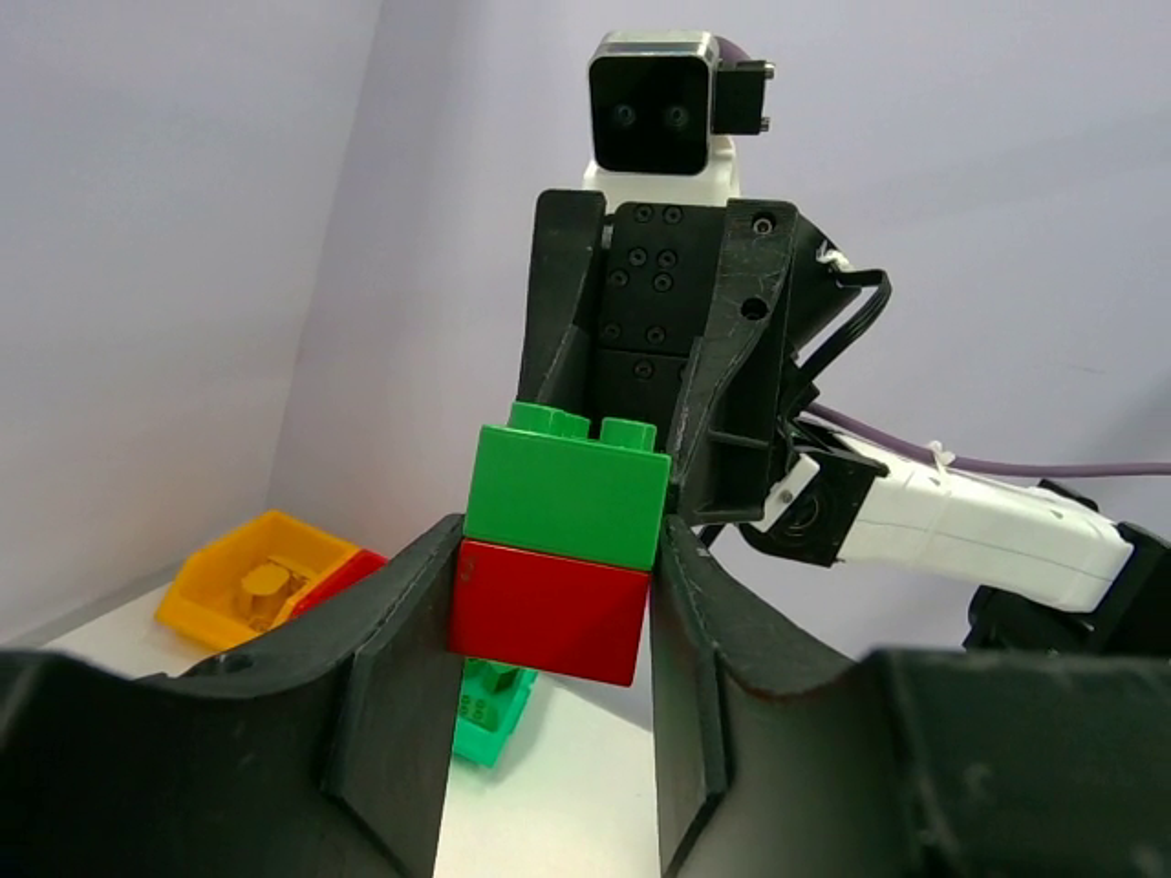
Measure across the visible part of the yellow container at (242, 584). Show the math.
Actual size: about 17.9 cm
Edges: (189, 635), (305, 523)
Size in pixels = sqrt((305 - 189)^2 + (635 - 523)^2) = 161 px
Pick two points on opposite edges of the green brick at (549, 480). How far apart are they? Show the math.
Actual size: about 2.9 cm
Edges: (476, 468), (663, 500)
Size in pixels = sqrt((663 - 476)^2 + (500 - 468)^2) = 190 px
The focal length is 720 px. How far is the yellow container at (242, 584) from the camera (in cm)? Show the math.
Distance from the camera = focal length * actual size / size in pixels = 720 * 17.9 / 161 = 80.0 cm
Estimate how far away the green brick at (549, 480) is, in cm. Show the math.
Distance from the camera = focal length * actual size / size in pixels = 720 * 2.9 / 190 = 11.0 cm
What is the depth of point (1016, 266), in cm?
66.1
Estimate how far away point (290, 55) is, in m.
0.691
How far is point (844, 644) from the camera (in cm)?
80.8
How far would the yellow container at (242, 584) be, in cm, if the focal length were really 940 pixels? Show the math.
Distance from the camera = focal length * actual size / size in pixels = 940 * 17.9 / 161 = 104.5 cm
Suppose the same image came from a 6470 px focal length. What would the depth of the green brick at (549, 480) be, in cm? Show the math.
Distance from the camera = focal length * actual size / size in pixels = 6470 * 2.9 / 190 = 98.8 cm
